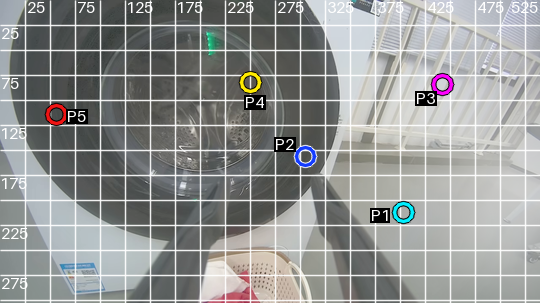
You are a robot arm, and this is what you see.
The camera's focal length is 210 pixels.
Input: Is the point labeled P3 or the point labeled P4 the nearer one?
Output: The point labeled P4.
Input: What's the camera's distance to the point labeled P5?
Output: 0.29 m.
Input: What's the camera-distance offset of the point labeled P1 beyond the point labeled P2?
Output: 0.70 m.
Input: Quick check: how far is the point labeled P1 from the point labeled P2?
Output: 1.00 m.
